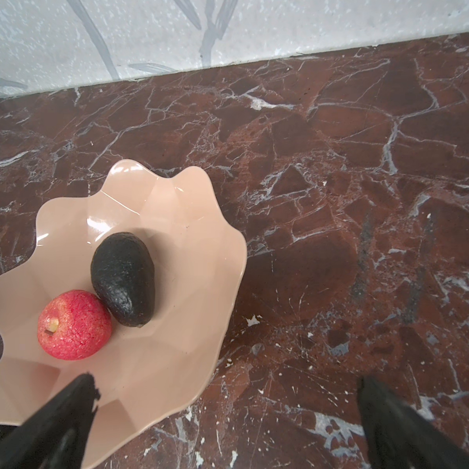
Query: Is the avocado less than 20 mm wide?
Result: Nope.
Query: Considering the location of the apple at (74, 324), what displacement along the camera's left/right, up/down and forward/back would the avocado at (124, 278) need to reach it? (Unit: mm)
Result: 36 mm left, 35 mm down and 18 mm back.
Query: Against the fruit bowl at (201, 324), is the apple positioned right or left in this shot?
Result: Left.
